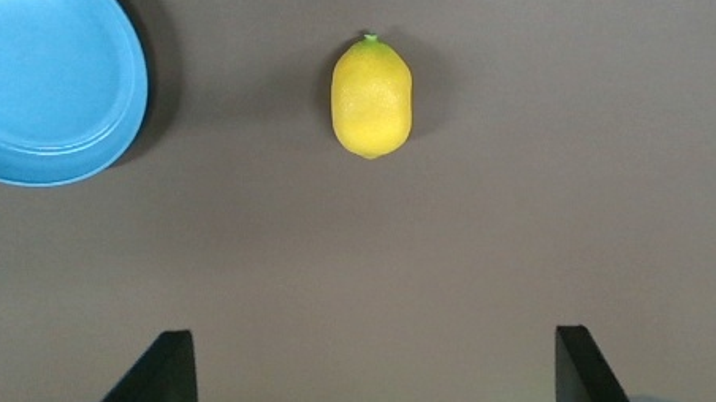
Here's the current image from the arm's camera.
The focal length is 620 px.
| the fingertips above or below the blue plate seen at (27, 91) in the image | Below |
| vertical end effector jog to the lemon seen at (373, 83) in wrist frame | 2.0 in up |
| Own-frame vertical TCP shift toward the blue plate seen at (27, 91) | Up |
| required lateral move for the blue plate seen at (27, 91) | Left |
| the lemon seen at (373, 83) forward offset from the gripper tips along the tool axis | 10.5 in |
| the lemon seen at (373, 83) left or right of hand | Left |
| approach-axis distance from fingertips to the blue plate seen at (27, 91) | 12.4 in |
